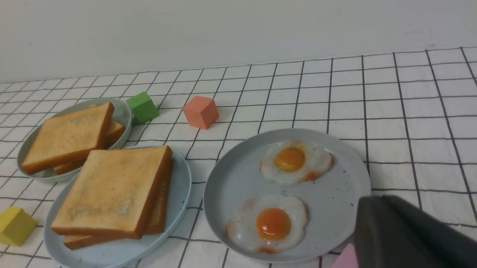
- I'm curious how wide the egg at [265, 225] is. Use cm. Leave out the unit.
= 8.0
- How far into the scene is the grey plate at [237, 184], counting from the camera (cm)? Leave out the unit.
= 41.6
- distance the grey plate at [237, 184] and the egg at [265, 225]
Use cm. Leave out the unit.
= 7.7
